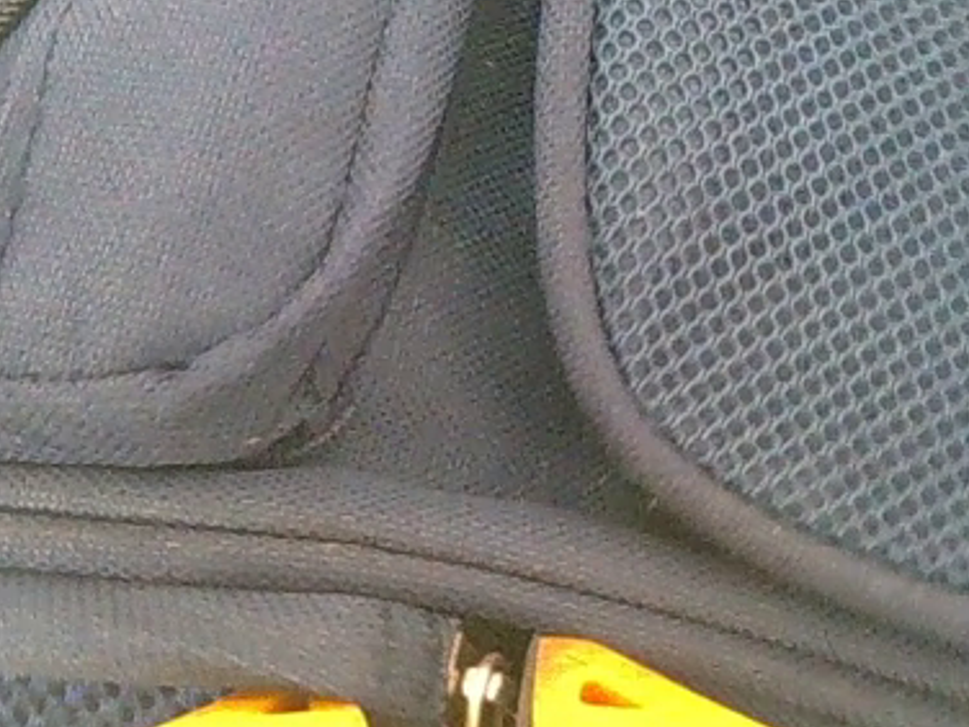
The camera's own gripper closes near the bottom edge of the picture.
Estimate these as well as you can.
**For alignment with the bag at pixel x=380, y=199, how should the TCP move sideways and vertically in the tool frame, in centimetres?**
1 to the left and 4 up

